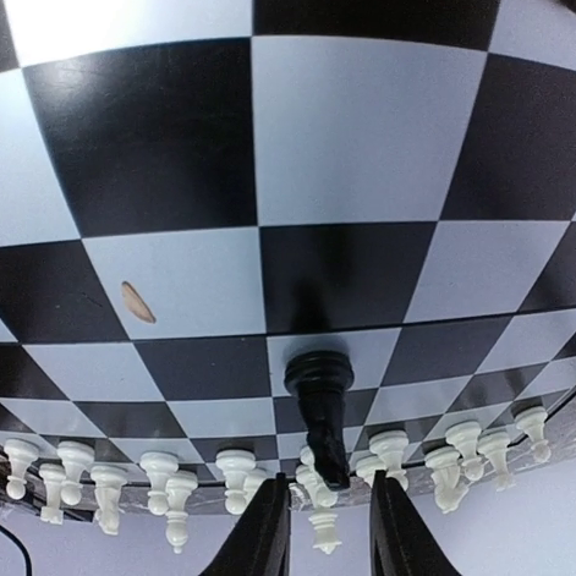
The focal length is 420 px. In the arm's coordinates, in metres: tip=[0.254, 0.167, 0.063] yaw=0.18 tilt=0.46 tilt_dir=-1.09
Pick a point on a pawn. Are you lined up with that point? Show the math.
Pawn: pixel (531, 420)
Spot straight below the gripper: (329, 492)
Error right in the image ≈ 0.094 m
Error up in the image ≈ -0.063 m, after correcting for the viewing angle (in raw pixels, the point is above the landing spot)
Image right, in the arm's axes = (cos(yaw), sin(yaw)) = (cos(0.18), sin(0.18)) = (0.984, 0.179)
Image up, in the arm's axes = (-sin(yaw), cos(yaw)) = (-0.179, 0.984)
Move = error right × image right + error up × image up = 0.094 × (0.984, 0.179) + (-0.063) × (-0.179, 0.984) = (0.104, -0.045) m
Target = tip + move = (0.254, 0.167) + (0.104, -0.045) = (0.358, 0.122) m
Length of the move = √(0.104² + (-0.045)²) = 0.113 m
Lined up (within 0.02 m)? 0.113 ≥ 0.02, so no
